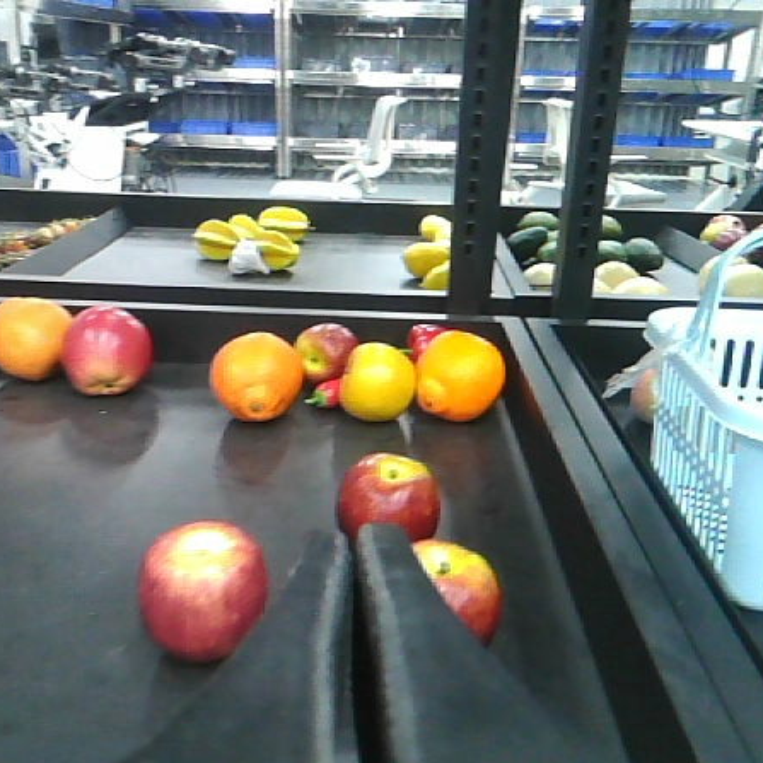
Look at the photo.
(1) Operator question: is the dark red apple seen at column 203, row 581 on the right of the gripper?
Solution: nope
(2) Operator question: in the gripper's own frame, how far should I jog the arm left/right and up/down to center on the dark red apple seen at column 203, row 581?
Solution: It's 8.1 cm left and 22.1 cm down.
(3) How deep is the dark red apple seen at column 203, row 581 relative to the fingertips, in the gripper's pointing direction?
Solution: Around 31.3 cm forward.
